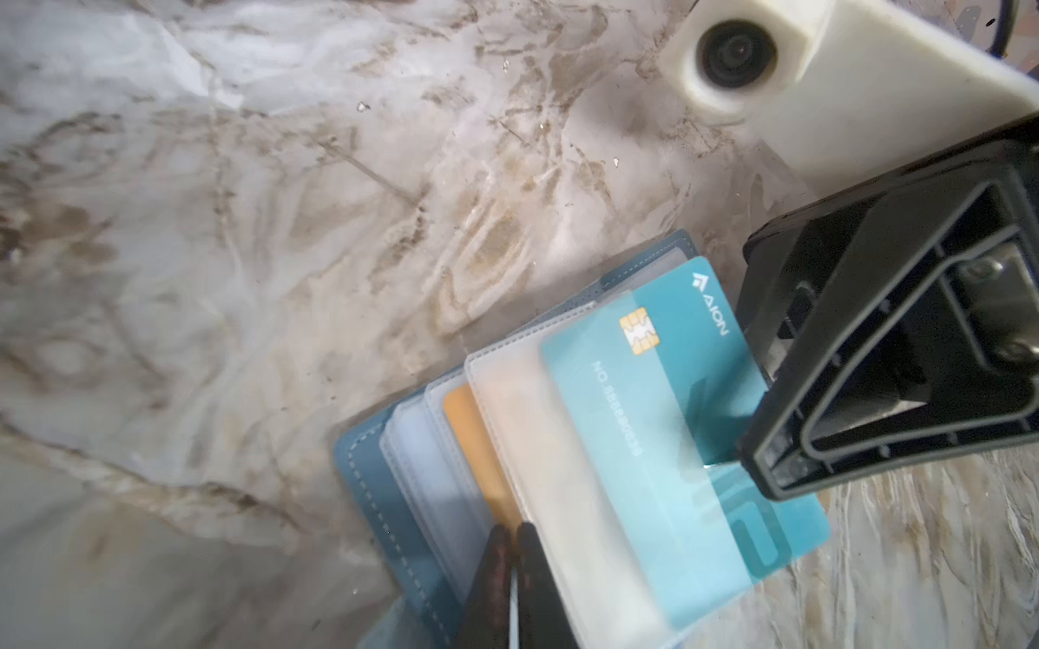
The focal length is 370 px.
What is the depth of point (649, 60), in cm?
18.8
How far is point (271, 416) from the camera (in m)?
0.09
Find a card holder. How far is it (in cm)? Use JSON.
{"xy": [371, 483], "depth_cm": 9.3}
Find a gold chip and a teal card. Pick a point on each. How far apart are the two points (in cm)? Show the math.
Gold chip: pixel (637, 331), depth ≈ 10.2 cm
Teal card: pixel (663, 428), depth ≈ 10.1 cm
Offset across the image ≈ 2.6 cm
Depth offset = 10.2 − 10.1 = 0.1 cm
Total distance = √(offset across the image² + depth offset²) = √(2.6² + 0.1²) = 2.6 cm
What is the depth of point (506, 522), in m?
0.10
